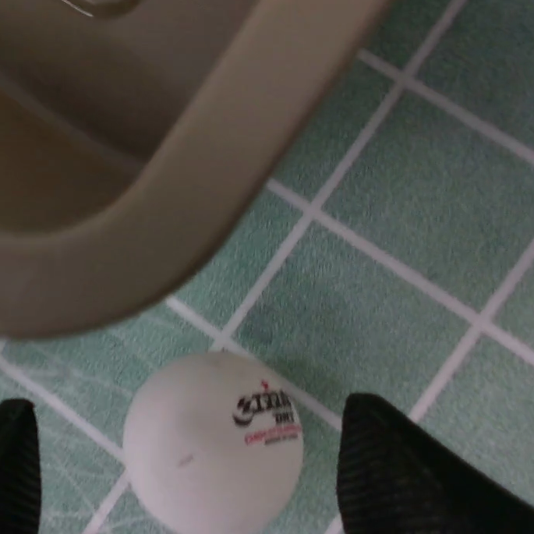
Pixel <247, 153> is 90mm above the work surface.
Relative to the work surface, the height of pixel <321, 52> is 90mm.
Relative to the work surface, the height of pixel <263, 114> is 90mm.
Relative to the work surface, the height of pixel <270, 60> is 89mm.
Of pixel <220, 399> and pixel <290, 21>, pixel <290, 21> is higher.
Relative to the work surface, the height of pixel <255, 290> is 0mm.
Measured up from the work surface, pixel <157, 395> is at 30mm.
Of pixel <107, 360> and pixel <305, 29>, pixel <305, 29> is higher.
